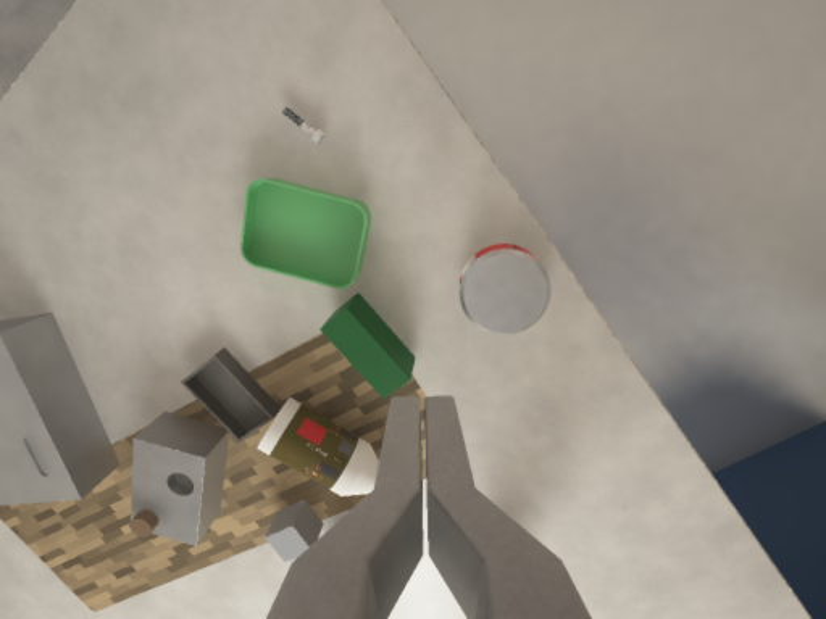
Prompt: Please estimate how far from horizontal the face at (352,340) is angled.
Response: Around 0 degrees

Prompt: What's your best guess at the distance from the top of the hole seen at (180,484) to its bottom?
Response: Around 1.2 centimeters

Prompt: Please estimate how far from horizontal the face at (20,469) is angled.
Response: Around 0 degrees

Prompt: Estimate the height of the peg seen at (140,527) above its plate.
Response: Around 1.4 centimeters

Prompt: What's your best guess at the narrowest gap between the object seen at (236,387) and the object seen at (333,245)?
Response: Around 11.5 centimeters

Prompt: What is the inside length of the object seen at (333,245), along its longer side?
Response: Around 11.4 centimeters

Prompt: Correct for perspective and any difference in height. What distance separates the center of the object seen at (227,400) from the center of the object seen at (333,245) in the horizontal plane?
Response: Around 21.5 centimeters

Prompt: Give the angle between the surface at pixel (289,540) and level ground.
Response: Around 0 degrees

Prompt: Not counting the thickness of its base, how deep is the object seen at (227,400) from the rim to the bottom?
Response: Around 1.8 centimeters

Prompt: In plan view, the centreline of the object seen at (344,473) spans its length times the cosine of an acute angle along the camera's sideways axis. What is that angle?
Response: Around 32 degrees

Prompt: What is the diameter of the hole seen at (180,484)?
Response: Around 3.2 centimeters

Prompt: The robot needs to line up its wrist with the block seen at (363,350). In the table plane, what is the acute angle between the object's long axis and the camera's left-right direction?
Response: Around 50 degrees

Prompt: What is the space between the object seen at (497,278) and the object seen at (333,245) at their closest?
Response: Around 10.0 centimeters

